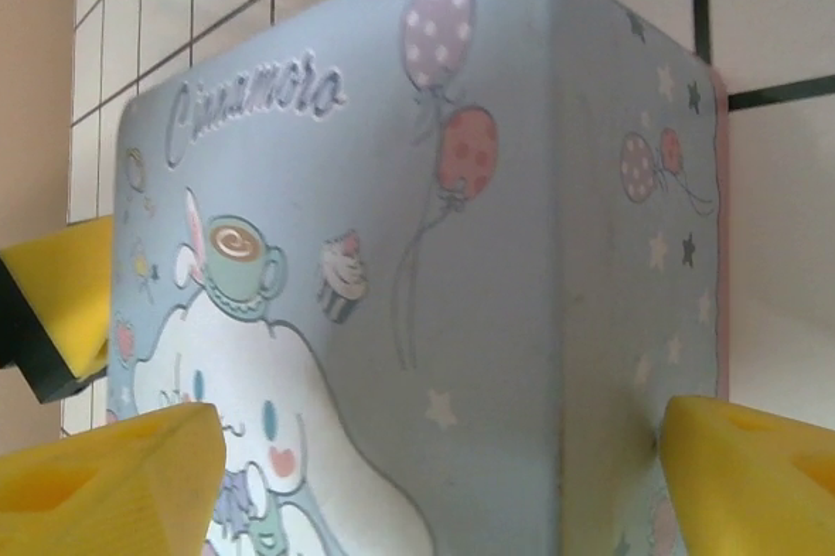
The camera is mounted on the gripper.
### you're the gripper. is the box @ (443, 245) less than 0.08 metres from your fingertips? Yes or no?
Yes.

